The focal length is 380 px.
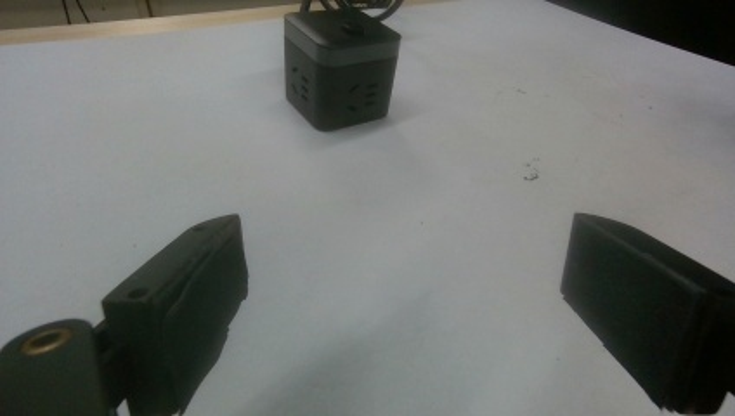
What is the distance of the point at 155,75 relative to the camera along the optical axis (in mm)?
275

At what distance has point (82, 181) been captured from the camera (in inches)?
7.47

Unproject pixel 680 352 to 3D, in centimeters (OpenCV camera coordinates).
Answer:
(5.4, 2.5, 6.4)

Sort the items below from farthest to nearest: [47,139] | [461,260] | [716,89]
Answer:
1. [716,89]
2. [47,139]
3. [461,260]

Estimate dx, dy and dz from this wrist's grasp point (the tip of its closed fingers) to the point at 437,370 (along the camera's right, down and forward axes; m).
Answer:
(0.017, 0.055, 0.031)

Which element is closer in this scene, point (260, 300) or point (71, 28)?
point (260, 300)

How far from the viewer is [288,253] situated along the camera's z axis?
17.5 cm

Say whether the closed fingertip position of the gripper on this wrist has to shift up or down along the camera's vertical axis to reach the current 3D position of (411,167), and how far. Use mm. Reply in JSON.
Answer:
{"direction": "up", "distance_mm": 33}

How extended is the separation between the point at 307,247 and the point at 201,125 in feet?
0.390

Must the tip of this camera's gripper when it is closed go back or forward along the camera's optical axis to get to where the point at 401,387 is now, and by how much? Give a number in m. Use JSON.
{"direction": "forward", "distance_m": 0.025}

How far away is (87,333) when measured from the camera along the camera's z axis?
5.6 centimetres

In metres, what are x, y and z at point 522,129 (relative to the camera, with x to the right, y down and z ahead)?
(0.118, -0.061, 0.287)

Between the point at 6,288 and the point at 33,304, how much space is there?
15 mm

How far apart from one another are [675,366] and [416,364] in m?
0.093

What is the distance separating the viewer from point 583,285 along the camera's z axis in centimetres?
8.6

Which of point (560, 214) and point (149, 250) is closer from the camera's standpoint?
point (149, 250)

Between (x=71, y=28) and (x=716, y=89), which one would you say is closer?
(x=71, y=28)

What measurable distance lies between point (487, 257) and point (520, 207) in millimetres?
50

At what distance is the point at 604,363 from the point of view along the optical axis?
0.156 metres

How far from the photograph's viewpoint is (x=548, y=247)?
0.656ft

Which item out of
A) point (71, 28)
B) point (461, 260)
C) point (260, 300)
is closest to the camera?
point (260, 300)

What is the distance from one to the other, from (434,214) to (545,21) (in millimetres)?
437

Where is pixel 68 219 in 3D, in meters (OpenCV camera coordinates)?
(-0.138, 0.005, 0.172)

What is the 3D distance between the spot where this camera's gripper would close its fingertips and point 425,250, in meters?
0.077

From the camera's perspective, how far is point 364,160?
233 millimetres

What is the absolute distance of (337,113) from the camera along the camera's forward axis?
0.243 m

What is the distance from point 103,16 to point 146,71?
1.219m
